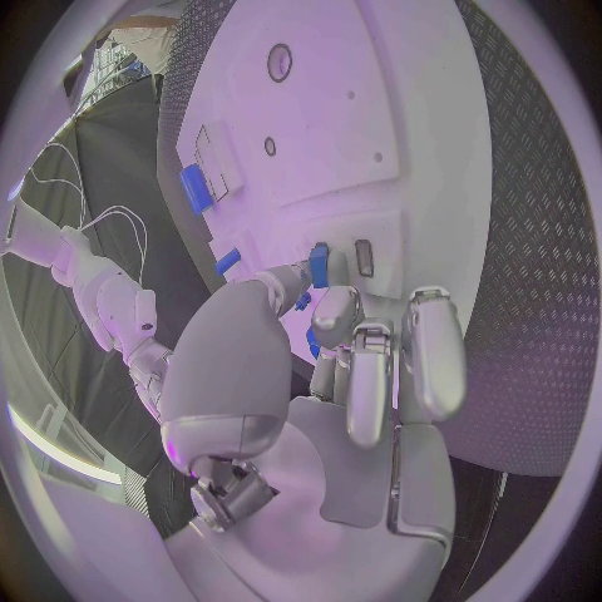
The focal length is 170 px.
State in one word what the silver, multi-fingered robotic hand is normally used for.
Grasping
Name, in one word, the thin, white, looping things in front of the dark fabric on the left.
Cables
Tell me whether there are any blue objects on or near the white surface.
Yes, there are several.
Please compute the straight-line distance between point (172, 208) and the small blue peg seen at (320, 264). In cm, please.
55.9 cm
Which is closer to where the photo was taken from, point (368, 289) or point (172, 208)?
point (368, 289)
